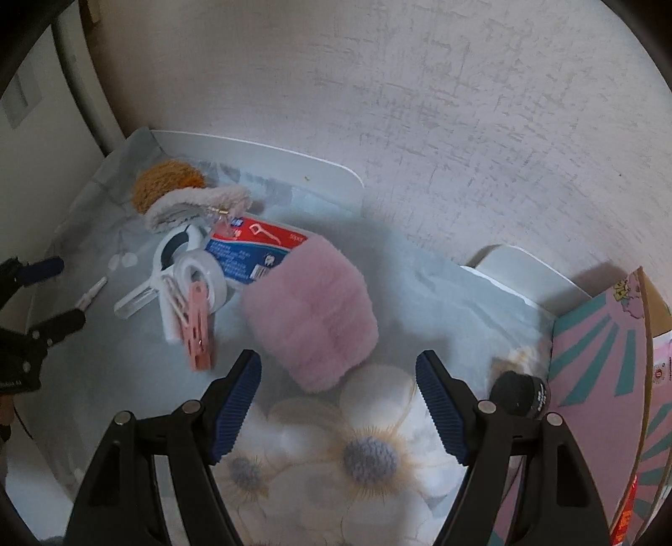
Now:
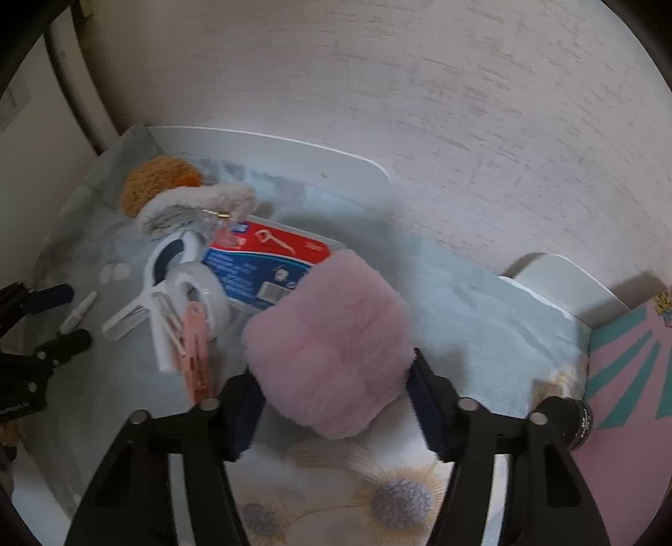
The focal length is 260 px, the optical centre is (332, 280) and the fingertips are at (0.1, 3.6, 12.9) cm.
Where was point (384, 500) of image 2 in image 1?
[354, 456]
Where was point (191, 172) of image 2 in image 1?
[195, 175]
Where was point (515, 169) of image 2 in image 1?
[467, 171]
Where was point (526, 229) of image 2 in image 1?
[482, 223]
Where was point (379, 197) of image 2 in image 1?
[353, 197]
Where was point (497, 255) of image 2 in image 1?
[459, 246]
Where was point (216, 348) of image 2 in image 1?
[215, 321]
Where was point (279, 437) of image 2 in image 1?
[264, 395]
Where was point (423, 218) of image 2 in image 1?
[392, 214]
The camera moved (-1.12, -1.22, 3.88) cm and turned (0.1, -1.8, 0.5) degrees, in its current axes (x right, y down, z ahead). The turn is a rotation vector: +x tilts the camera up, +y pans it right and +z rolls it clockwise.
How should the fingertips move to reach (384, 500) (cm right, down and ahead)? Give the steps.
Same point in image 1: (354, 456)
Lens distortion: too large to triangulate
Depth: about 11.8 cm
Right of the camera: about 3.3 cm
Down from the camera: about 13.9 cm
Offset = (right, down, depth) - fingertips = (3.3, 13.9, 11.8) - (0.1, 3.6, 12.9) = (3.2, 10.3, -1.1) cm
Between the fingers? no
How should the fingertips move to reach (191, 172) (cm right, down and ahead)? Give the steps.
Same point in image 1: (195, 175)
Lens distortion: too large to triangulate
Depth: about 19.1 cm
Right of the camera: about -12.5 cm
Down from the camera: about -9.6 cm
Offset = (right, down, depth) - fingertips = (-12.5, -9.6, 19.1) - (0.1, 3.6, 12.9) = (-12.6, -13.2, 6.2) cm
Between the fingers? no
